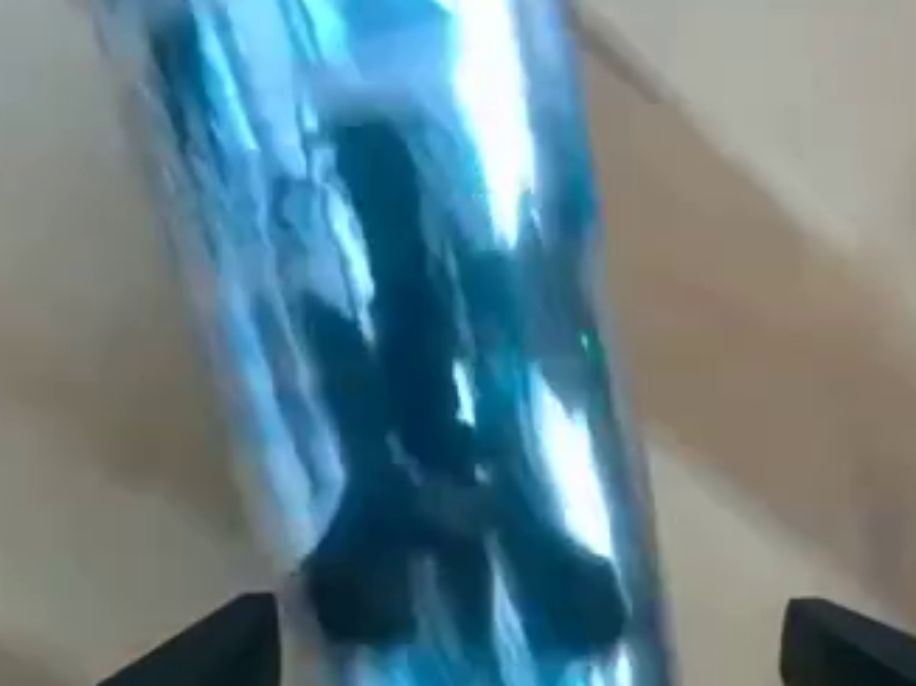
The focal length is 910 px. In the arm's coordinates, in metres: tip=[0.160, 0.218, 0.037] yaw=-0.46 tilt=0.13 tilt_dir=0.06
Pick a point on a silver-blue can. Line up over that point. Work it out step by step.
Silver-blue can: pixel (394, 392)
Spot straight below the gripper: (557, 632)
Gap right in the image ≈ -0.018 m
Gap up in the image ≈ 0.030 m
Image right, in the arm's axes = (cos(yaw), sin(yaw)) = (cos(-0.46), sin(-0.46)) = (0.896, -0.444)
Image up, in the arm's axes = (-sin(yaw), cos(yaw)) = (0.444, 0.896)
Move = gap right × image right + gap up × image up = -0.018 × (0.896, -0.444) + 0.030 × (0.444, 0.896) = (-0.003, 0.035) m
Target = tip + move = (0.160, 0.218) + (-0.003, 0.035) = (0.157, 0.253) m
Distance to move = √((-0.003)² + 0.035²) = 0.035 m
Lined up before moving (within 0.02 m)? 0.035 ≥ 0.02, so no
